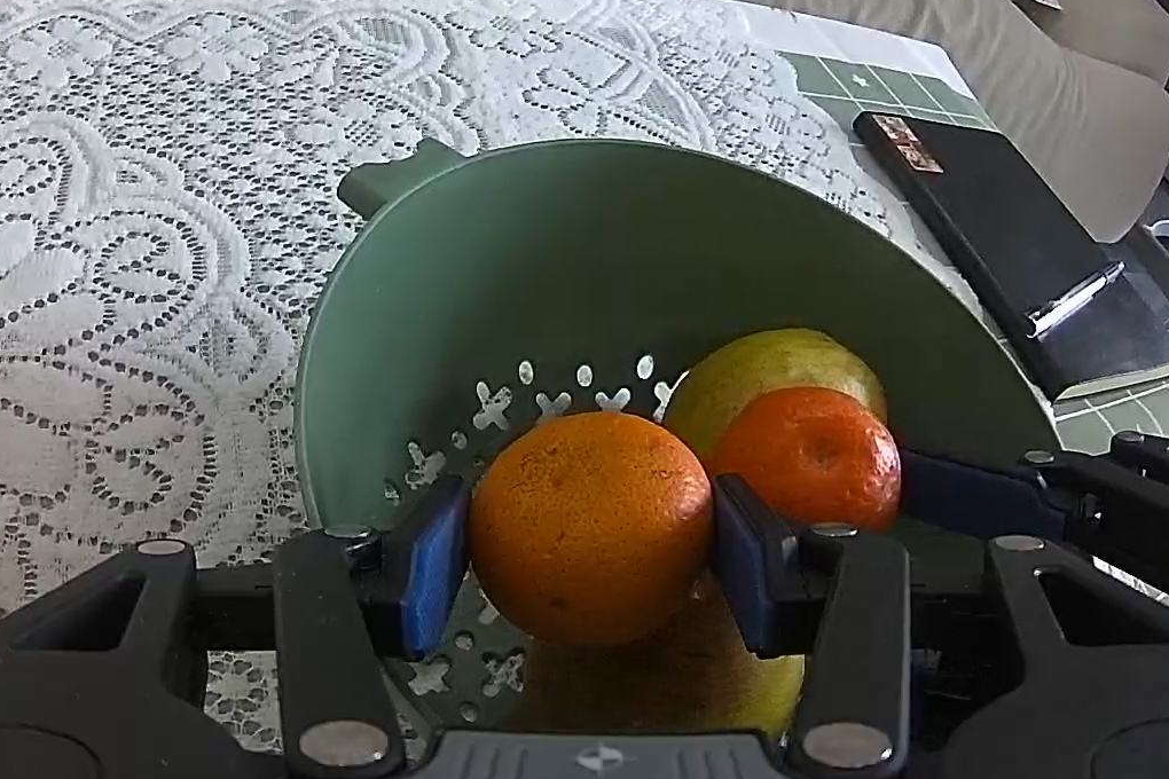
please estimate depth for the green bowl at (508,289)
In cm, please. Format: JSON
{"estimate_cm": 23.8}
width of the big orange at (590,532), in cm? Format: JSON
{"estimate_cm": 3.9}
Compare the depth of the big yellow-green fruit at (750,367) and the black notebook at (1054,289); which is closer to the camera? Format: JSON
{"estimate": "big yellow-green fruit"}
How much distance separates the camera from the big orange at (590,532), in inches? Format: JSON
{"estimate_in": 5.0}
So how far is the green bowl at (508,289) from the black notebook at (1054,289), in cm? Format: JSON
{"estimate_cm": 31.6}
